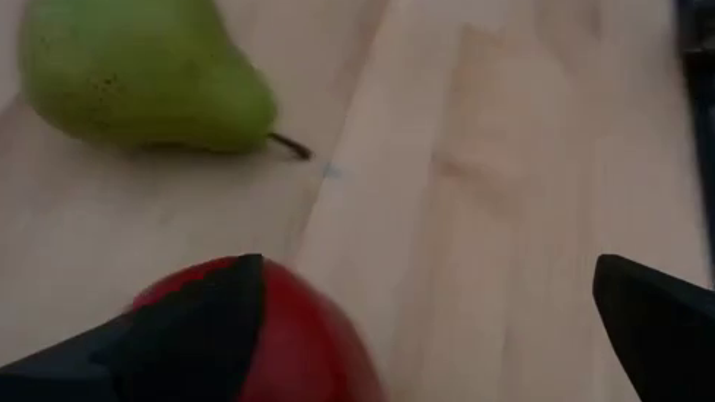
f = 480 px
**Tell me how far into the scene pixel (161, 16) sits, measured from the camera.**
16.6 cm

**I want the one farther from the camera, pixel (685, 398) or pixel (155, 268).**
pixel (155, 268)

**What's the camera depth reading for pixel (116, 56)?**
16.4 cm

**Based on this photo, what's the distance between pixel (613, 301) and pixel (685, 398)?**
2.4 cm

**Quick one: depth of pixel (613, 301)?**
9.5 cm

